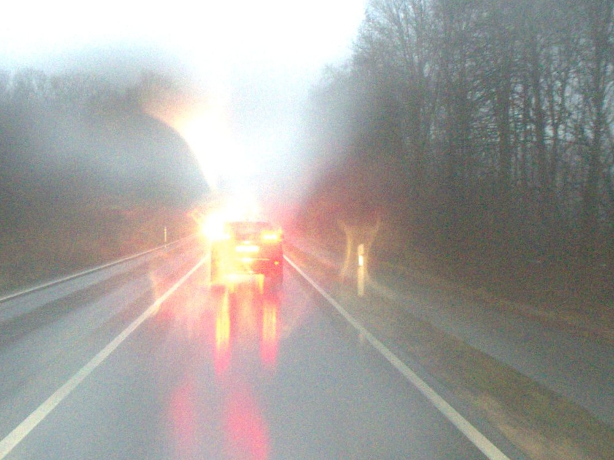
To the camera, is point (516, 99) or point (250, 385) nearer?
point (250, 385)

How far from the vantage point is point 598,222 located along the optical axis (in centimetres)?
3298

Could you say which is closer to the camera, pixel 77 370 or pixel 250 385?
pixel 77 370

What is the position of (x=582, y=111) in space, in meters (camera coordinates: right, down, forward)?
(8.64, -3.56, 31.33)

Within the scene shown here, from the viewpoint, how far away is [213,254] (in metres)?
22.7

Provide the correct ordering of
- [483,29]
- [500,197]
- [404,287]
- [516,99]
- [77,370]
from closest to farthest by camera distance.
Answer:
[77,370], [404,287], [516,99], [483,29], [500,197]

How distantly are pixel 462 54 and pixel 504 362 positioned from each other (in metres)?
27.4

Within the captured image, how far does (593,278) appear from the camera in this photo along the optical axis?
3382 centimetres

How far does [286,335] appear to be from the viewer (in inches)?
897

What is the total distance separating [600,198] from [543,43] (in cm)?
535

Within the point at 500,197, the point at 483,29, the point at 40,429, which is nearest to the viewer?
the point at 40,429

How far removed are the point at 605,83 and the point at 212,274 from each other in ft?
56.0

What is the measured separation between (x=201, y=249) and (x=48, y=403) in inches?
568

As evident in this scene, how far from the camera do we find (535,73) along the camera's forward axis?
127 feet

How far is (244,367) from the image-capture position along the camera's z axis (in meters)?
22.5

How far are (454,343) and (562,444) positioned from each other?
5820 millimetres

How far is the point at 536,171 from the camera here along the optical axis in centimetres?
3359

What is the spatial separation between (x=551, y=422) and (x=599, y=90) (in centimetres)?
2719

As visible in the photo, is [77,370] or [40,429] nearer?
[40,429]

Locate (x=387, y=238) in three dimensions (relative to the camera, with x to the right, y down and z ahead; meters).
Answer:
(1.72, 0.18, 21.23)

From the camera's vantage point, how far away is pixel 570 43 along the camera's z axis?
3403cm

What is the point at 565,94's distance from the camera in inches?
1244

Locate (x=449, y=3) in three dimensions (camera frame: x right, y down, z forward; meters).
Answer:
(5.36, -8.10, 37.32)
